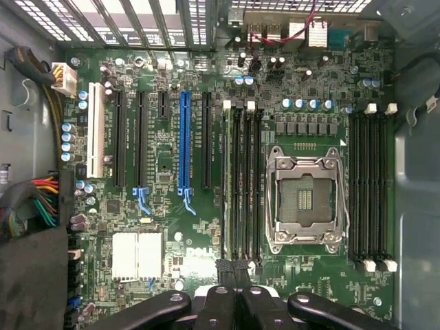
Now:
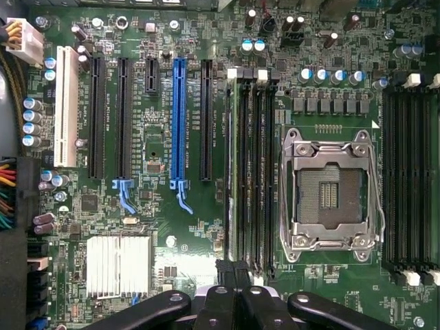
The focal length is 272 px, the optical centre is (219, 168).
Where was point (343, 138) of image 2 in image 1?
[317, 154]
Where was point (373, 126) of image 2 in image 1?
[341, 144]
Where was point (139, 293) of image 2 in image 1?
[154, 278]
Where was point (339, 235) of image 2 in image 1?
[313, 232]
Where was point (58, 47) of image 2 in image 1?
[90, 83]
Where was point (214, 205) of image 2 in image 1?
[212, 208]
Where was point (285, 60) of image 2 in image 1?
[270, 91]
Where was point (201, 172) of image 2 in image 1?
[203, 181]
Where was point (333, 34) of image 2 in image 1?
[307, 71]
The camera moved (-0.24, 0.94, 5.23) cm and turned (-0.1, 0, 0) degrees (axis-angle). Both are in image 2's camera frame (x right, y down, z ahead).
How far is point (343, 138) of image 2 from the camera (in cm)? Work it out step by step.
Same point in image 1: (317, 154)
Lens distortion: small
With the camera's turn undone = (317, 154) rotated by (0.1, 0, 0) degrees = (317, 154)
Parallax in x = 317 - 343 = -26 px
Pixels from centre = 317 - 219 = 98 px
Depth = (focal length × move right - pixels from centre × move ahead) / parallax = (272 × (-0.24) - 98 × 5.23) / (-26) = (-65.28 - 512.54) / (-26) = -577.82 / (-26) = 22.2 cm
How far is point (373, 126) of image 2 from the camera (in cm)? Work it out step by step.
Same point in image 1: (341, 144)
Lens distortion: small
With the camera's turn undone = (341, 144) rotated by (0.1, 0, 0) degrees = (341, 144)
Parallax in x = 341 - 373 = -32 px
Pixels from centre = 341 - 219 = 122 px
Depth = (focal length × move right - pixels from centre × move ahead) / parallax = (272 × (-0.24) - 122 × 5.23) / (-32) = (-65.28 - 638.06) / (-32) = -703.34 / (-32) = 22.0 cm
